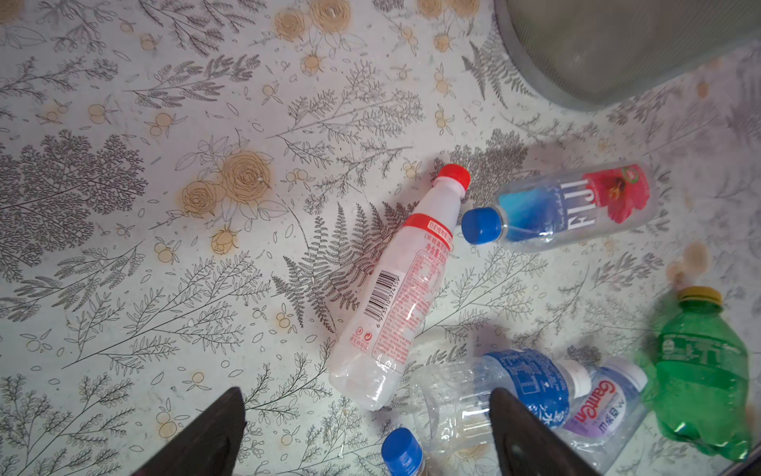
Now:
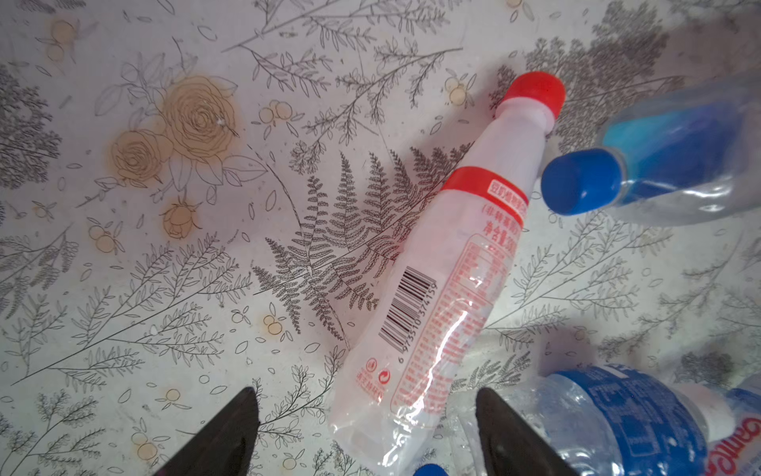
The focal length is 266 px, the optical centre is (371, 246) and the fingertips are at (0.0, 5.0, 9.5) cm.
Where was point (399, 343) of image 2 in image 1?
[376, 315]
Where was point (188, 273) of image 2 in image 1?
[224, 280]
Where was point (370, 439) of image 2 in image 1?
[358, 383]
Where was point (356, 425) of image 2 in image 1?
[348, 374]
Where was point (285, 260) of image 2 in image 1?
[296, 272]
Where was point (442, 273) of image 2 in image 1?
[402, 272]
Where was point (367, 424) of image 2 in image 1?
[356, 371]
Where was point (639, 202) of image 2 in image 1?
[523, 241]
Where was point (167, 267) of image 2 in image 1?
[209, 274]
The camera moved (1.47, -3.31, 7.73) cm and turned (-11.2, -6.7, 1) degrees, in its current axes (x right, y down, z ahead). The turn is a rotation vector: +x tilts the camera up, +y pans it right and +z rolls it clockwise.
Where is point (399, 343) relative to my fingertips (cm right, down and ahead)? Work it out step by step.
Match in image 1: (376, 315)
Lens distortion: small
With the camera's turn undone = (376, 315) rotated by (11.2, 6.7, -1) degrees = (408, 261)
Parallax in y = 261 - 343 = -82 px
Pixels from centre = 261 - 246 = 15 px
Depth = (focal length * move down - pixels from centre * move ahead) / parallax = (266 * (-3.31) - 15 * 7.73) / (-82) = (-880.46 - 115.95) / (-82) = -996.41 / (-82) = 12.2 cm
Right of the camera ~ 1.3 cm
Down from the camera ~ 4.1 cm
Offset = (right, down, depth) - fingertips = (1.3, 4.1, 12.2) - (0.0, 5.0, 9.5) = (1.3, -0.9, 2.7) cm
Would closing now pinch that exact spot? no
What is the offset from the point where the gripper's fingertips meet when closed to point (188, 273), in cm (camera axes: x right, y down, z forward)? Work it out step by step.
Match in image 1: (224, 280)
Lens distortion: small
With the camera's turn undone = (224, 280) rotated by (11.2, 6.7, -1) degrees = (263, 229)
Parallax in x = 263 - 188 = 75 px
Pixels from centre = 263 - 371 = -108 px
Depth = (focal length * move right - pixels from centre * move ahead) / parallax = (266 * 1.47 - (-108) * 7.73) / 75 = (391.02 - (-834.84)) / 75 = 1225.86 / 75 = 16.3 cm
Right of the camera ~ -11.1 cm
Down from the camera ~ 1.5 cm
Offset = (right, down, depth) - fingertips = (-11.1, 1.5, 16.3) - (0.0, 5.0, 9.5) = (-11.1, -3.5, 6.8) cm
Would closing now pinch that exact spot? no
